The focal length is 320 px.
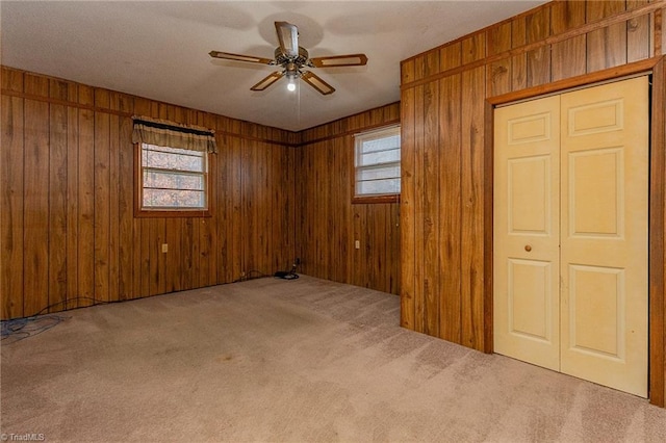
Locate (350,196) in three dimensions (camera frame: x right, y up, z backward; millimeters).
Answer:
(276, 410, -5074)

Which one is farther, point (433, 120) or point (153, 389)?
point (433, 120)

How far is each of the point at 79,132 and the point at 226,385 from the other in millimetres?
3586

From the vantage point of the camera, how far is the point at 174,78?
3582 millimetres

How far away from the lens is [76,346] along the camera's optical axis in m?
2.66

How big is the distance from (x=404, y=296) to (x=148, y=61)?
138 inches

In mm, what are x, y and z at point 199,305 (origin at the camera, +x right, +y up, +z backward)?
(-1650, -1034, -3895)

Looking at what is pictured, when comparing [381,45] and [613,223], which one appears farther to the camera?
[381,45]

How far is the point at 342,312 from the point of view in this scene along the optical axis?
3623mm

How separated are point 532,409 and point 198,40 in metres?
3.69

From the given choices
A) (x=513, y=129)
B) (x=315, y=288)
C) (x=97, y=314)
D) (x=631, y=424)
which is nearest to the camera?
(x=631, y=424)

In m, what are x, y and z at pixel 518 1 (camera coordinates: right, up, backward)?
(1.33, 1.58, -2.26)

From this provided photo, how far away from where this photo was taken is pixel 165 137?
14.4 feet

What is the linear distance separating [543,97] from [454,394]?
7.24 ft

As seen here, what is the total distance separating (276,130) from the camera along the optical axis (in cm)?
574

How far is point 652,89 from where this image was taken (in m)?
1.91

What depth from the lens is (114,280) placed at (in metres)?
4.02

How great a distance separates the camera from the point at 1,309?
3301 mm

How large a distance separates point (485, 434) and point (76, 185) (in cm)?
464

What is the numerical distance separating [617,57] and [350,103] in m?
2.96

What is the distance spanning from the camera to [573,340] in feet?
7.31

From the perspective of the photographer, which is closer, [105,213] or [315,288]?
[105,213]

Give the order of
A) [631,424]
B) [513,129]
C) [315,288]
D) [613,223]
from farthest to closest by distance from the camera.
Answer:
[315,288]
[513,129]
[613,223]
[631,424]
